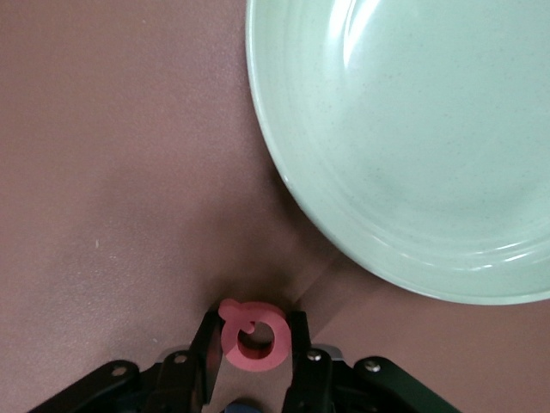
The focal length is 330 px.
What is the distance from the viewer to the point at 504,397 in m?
0.17

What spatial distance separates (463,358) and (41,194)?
0.704 feet

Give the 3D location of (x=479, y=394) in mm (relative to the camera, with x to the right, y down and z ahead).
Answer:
(106, 97, 171)

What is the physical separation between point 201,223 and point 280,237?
1.42 inches

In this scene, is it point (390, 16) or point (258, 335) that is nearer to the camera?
point (390, 16)

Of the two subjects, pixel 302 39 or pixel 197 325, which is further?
pixel 197 325

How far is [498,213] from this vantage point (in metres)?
0.15

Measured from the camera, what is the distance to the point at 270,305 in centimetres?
15.4

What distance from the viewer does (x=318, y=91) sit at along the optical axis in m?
0.14

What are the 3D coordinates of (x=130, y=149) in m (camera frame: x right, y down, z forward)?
(-0.063, -0.025, 0.142)

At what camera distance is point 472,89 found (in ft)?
0.46

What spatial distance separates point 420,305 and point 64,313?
169 mm

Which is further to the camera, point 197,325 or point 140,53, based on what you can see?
point 197,325

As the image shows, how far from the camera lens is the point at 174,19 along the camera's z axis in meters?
0.13

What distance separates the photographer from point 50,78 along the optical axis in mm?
135

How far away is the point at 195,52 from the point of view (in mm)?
136

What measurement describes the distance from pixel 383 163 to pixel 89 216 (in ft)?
0.43
